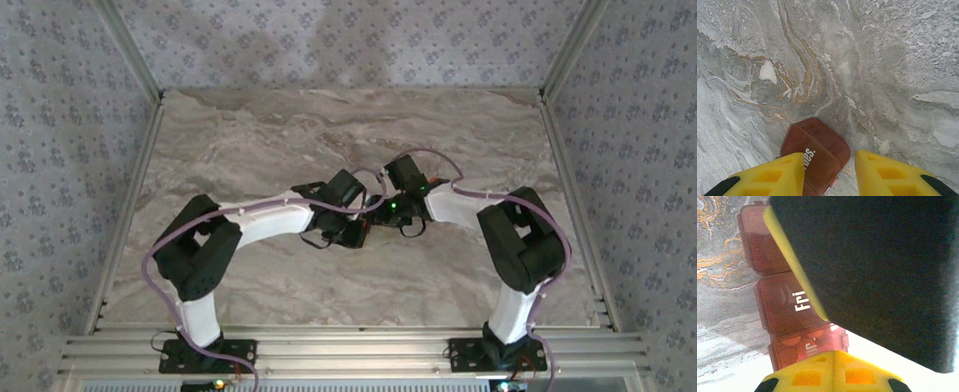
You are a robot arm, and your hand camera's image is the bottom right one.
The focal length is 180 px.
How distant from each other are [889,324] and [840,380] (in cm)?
3.3

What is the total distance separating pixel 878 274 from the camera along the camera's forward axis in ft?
0.107

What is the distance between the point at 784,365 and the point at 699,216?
0.268 ft

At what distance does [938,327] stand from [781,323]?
0.068 metres

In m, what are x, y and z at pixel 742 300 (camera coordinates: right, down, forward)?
(-0.046, 0.004, 0.095)

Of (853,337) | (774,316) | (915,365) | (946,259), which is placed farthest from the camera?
(915,365)

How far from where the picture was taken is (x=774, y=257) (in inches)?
3.02

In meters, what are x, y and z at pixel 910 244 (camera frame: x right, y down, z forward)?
(0.012, -0.007, 0.026)

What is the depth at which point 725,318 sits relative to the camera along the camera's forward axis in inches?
3.66

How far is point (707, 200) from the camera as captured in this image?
0.082 meters

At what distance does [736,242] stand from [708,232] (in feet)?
0.041

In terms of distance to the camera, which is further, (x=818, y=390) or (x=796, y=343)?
(x=796, y=343)

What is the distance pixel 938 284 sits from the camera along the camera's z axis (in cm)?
2.8

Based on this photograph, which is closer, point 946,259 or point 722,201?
point 946,259

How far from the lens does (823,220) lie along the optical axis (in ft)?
0.100

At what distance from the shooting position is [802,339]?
0.090m

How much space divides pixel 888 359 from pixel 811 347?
0.077m

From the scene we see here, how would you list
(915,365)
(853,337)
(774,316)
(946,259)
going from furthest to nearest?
(915,365) → (853,337) → (774,316) → (946,259)

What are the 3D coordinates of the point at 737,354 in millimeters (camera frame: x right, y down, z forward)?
(-51, 34, 98)

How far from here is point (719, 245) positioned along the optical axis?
0.087 m

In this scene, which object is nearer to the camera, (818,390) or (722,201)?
(818,390)

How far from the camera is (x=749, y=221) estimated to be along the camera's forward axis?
71 millimetres

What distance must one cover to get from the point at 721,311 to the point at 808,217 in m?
0.083
